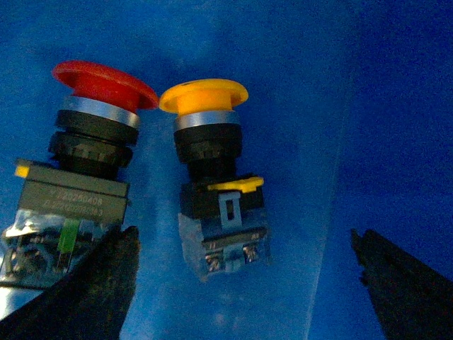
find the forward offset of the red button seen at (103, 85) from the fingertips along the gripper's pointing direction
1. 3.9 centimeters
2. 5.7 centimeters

1

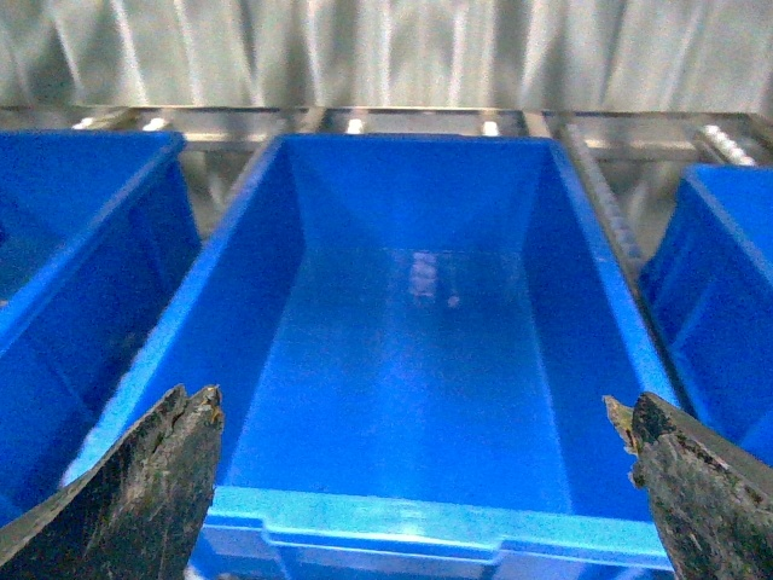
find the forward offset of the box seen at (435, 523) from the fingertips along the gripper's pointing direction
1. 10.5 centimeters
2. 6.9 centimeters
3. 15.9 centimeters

2

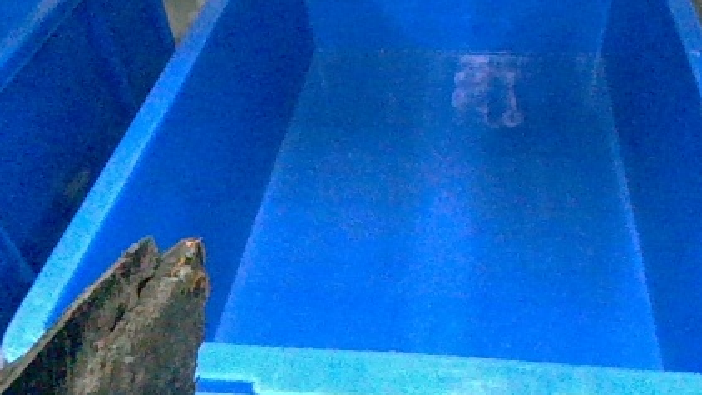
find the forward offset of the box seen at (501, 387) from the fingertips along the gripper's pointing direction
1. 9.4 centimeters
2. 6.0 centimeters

1

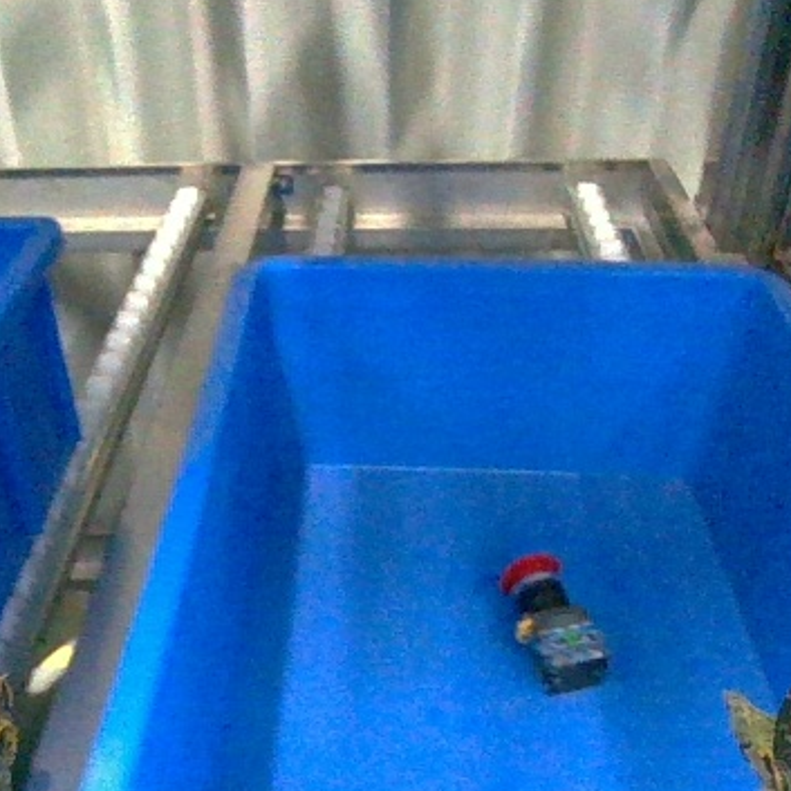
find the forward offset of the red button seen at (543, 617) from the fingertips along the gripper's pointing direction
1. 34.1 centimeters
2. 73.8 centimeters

1

